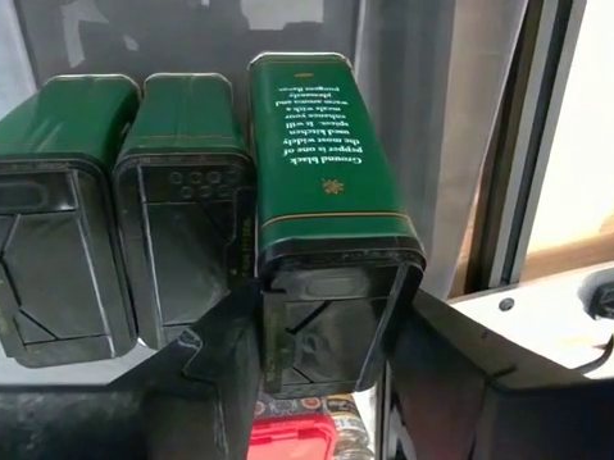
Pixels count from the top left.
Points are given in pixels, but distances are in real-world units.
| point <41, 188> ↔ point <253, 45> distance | 10.4 centimetres |
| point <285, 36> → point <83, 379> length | 13.8 centimetres |
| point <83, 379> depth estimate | 11.4 centimetres |
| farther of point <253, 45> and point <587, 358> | point <587, 358> |
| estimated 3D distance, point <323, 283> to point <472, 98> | 14.7 centimetres |
